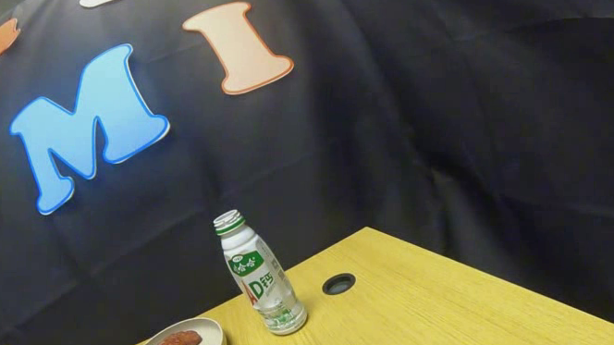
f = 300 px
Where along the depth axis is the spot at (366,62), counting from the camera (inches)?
27.3 inches
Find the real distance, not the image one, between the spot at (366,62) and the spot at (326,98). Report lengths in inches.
6.3 inches
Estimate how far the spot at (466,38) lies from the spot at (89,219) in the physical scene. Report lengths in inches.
33.1 inches
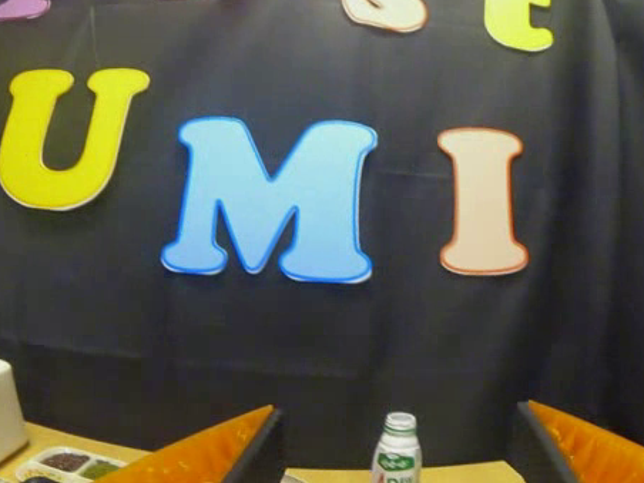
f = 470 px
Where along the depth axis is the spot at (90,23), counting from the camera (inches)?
33.0 inches
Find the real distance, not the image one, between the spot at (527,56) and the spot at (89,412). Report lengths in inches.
46.8 inches
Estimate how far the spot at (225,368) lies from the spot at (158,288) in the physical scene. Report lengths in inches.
7.4 inches
